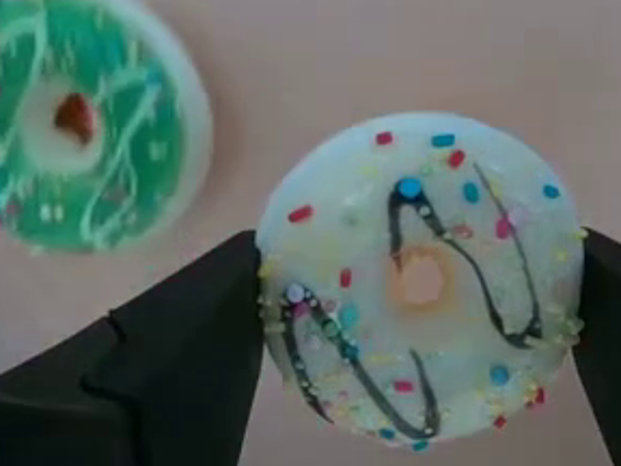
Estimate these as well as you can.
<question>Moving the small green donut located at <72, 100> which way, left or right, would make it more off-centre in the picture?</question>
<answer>left</answer>
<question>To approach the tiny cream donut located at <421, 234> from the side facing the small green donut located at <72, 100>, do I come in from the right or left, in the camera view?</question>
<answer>left</answer>
